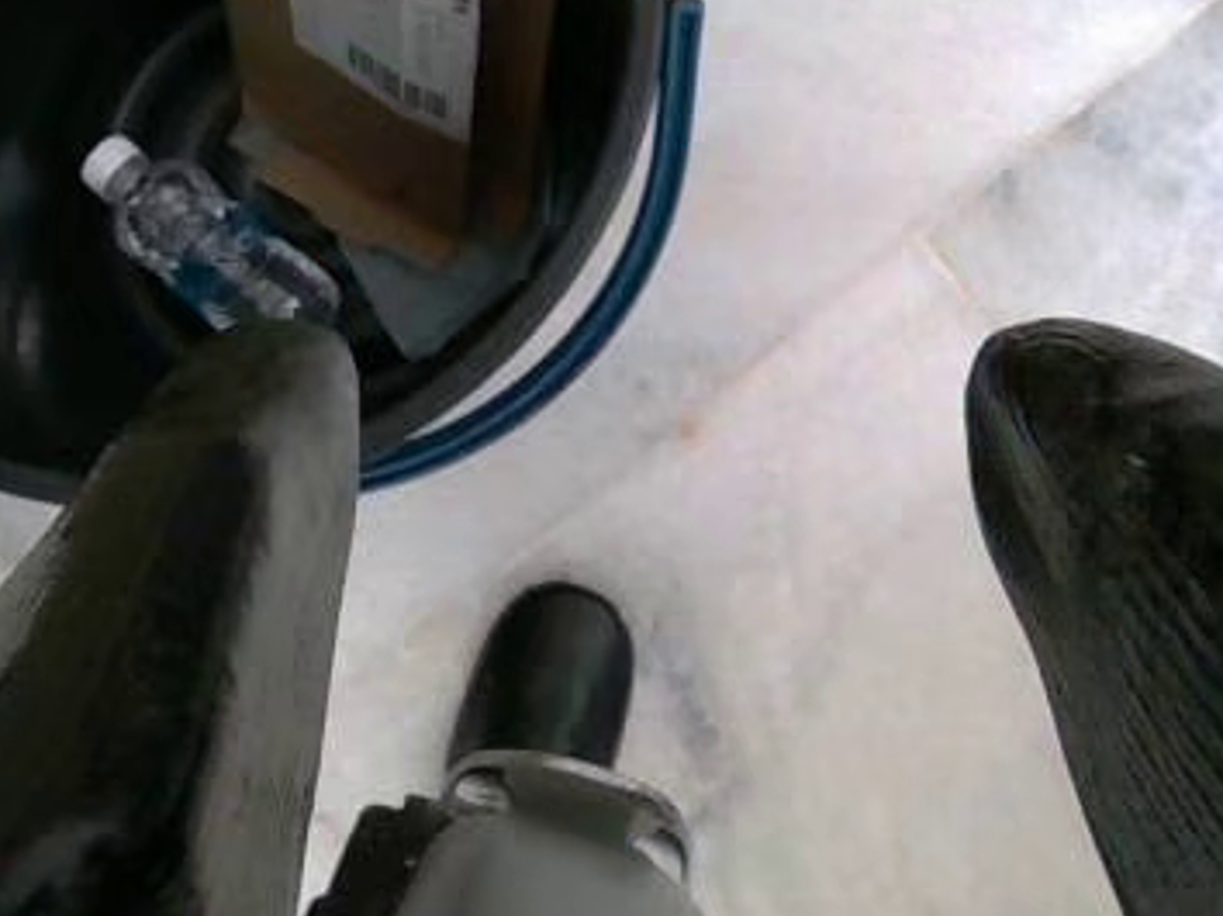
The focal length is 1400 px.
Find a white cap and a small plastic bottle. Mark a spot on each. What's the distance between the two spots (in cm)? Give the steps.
White cap: at (108, 160), depth ≈ 64.2 cm
Small plastic bottle: at (177, 226), depth ≈ 64.7 cm
Offset in the image plane ≈ 4.3 cm
Depth offset = 64.7 − 64.2 = 0.5 cm
Straight-line distance = √(offset in the image plane² + depth offset²) = √(4.3² + 0.5²) = 4.3 cm
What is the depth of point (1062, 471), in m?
0.083
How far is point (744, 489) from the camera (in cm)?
65.1
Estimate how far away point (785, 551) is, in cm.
64.7
